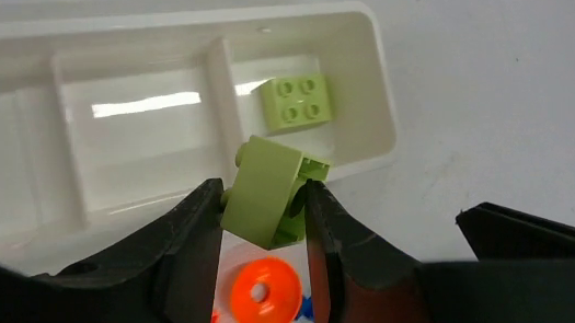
**Question:** need width of the lime-green brick located at (296,101)
**Answer:** 0.042m

**Question:** If I drew a straight line from the lime-green brick located at (296,101) to the white tray located at (79,125), how long would it be?
**Answer:** 0.125m

